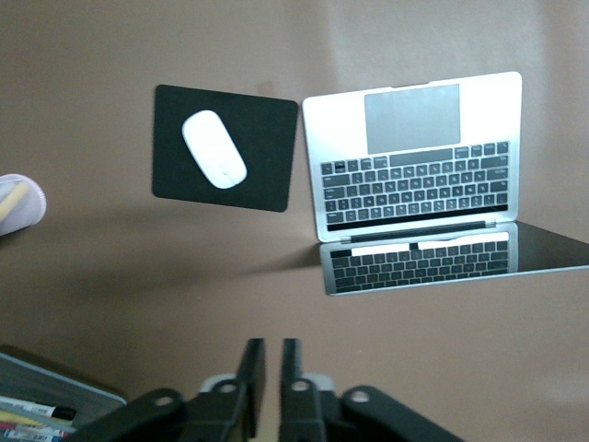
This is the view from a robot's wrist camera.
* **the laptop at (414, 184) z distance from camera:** 52.4 centimeters
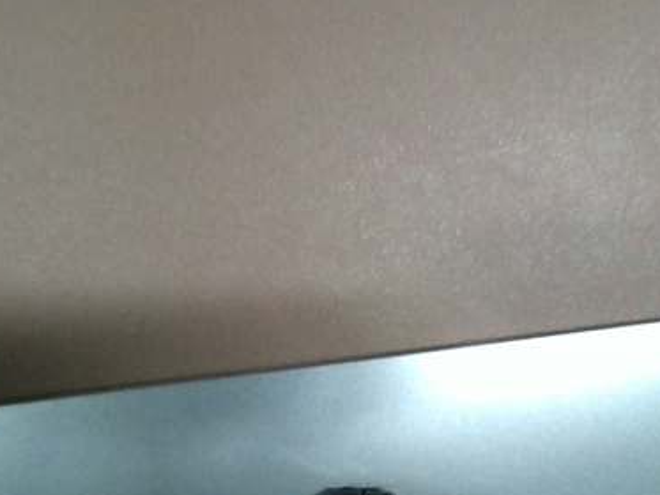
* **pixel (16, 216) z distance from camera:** 17.1 centimeters
